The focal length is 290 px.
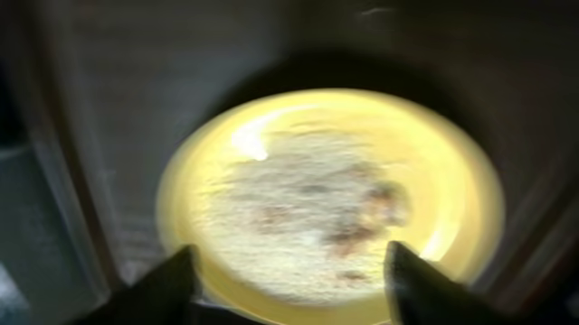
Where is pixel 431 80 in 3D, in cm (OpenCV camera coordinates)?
(7.1, -4.0, 14.3)

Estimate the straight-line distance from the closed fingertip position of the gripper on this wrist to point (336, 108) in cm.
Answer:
8.4

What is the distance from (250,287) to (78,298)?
148 mm

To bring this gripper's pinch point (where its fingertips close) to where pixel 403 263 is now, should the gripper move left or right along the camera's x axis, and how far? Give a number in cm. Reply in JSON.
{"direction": "right", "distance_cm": 3.2}

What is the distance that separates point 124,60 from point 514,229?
250mm

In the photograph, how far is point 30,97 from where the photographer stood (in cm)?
16.6

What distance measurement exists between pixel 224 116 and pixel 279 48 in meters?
0.05

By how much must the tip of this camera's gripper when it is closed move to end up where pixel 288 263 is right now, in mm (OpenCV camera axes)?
(1, 38, 114)

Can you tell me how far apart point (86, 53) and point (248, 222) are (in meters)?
0.13

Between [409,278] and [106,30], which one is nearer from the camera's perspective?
[409,278]

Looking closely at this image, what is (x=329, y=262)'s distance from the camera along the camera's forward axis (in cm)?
20.1

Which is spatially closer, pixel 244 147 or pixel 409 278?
pixel 409 278

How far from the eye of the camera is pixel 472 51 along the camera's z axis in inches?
5.32

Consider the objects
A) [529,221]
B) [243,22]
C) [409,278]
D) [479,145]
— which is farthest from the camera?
[529,221]

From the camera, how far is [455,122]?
0.500 ft

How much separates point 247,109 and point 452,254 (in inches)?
6.27

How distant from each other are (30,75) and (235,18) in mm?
120

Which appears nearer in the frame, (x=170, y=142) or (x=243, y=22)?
(x=243, y=22)

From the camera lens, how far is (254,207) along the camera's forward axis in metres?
0.18

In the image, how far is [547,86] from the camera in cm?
14.0

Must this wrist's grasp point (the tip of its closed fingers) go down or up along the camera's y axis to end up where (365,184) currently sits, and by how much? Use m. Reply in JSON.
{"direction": "up", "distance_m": 0.022}

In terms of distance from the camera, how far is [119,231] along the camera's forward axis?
0.711 feet

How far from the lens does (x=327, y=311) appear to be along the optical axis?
0.23 meters

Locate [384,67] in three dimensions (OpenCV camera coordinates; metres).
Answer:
(0.048, -0.046, 0.142)

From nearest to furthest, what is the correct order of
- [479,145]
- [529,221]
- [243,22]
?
1. [243,22]
2. [479,145]
3. [529,221]

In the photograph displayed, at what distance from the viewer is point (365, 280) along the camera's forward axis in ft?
0.68

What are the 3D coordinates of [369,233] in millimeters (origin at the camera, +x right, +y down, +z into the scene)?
(52, 45, 183)
